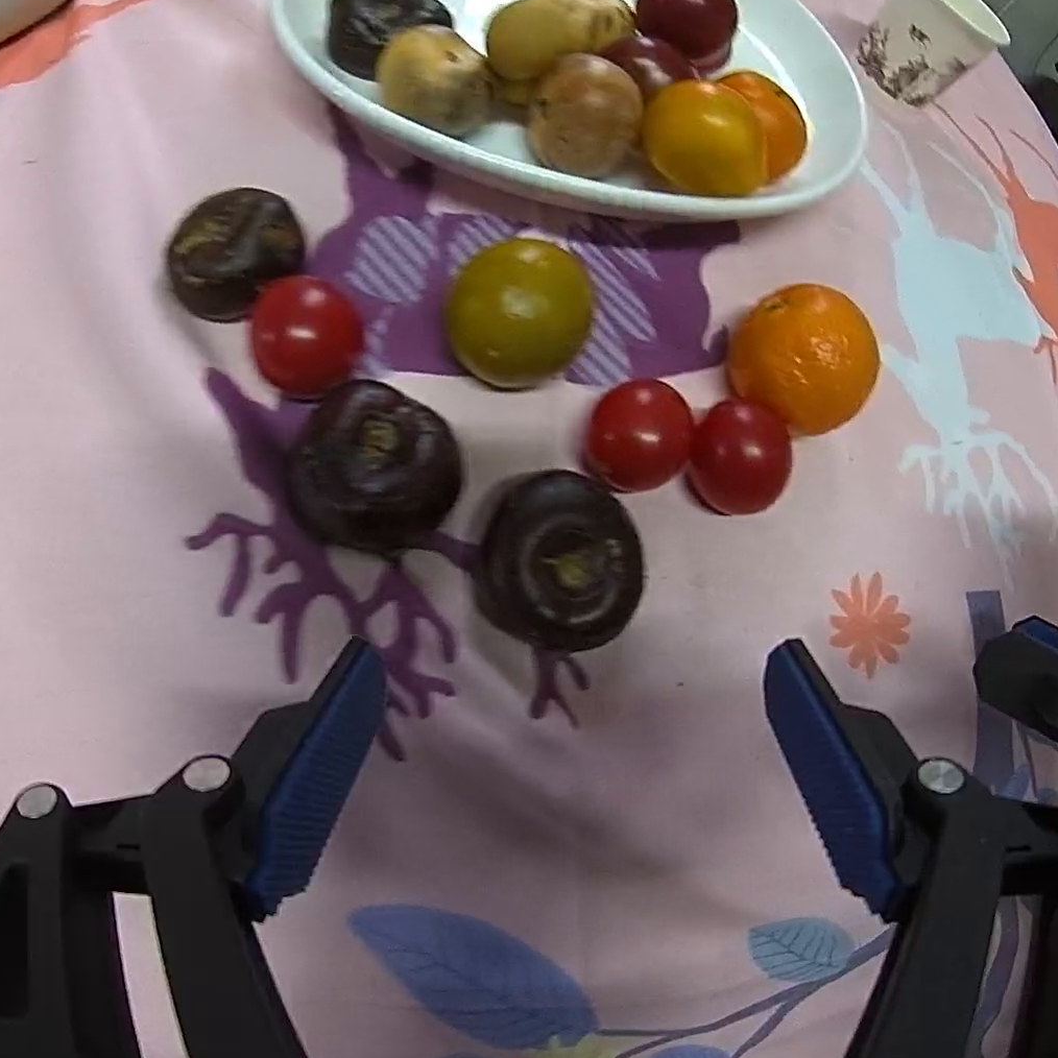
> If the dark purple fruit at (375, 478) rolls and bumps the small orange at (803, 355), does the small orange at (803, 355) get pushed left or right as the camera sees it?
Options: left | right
right
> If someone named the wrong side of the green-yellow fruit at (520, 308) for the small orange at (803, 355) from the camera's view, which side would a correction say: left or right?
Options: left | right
right
